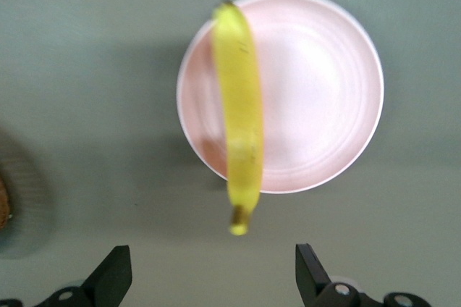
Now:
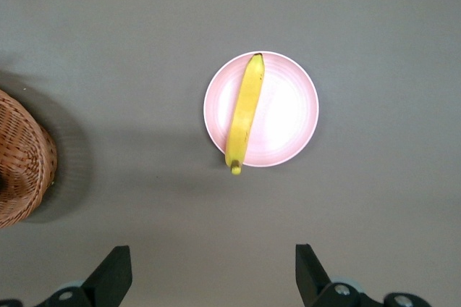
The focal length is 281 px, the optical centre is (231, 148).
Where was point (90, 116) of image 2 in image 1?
[27, 130]
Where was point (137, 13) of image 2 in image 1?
out of view
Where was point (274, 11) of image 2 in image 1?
out of view
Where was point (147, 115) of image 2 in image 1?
[104, 121]
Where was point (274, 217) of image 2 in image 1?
hidden
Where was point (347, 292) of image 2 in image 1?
on the gripper
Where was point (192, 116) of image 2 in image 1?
[168, 118]
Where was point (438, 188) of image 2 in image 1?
out of view
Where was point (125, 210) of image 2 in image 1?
[106, 244]
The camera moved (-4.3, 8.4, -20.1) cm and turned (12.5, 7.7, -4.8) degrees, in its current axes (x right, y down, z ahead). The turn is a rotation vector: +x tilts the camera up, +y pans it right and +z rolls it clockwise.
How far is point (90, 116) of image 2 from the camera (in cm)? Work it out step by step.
Same point in image 1: (27, 130)
Lens distortion: small
Corrected for the turn = (27, 130) rotated by (-12.5, -7.7, 4.8) degrees = (-38, 172)
Shift in x = -38 - 90 = -128 px
Pixels from centre = -38 - 231 = -269 px
Depth = (focal length * move right - pixels from centre * move ahead) / shift = (281 * (-4.3) - (-269) * (-20.1)) / (-128) = (-1208.3 - 5406.9) / (-128) = -6615.2 / (-128) = 51.7 cm
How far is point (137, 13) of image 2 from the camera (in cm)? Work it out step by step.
Same point in image 1: out of view, so can't triangulate
Depth: about 48.5 cm
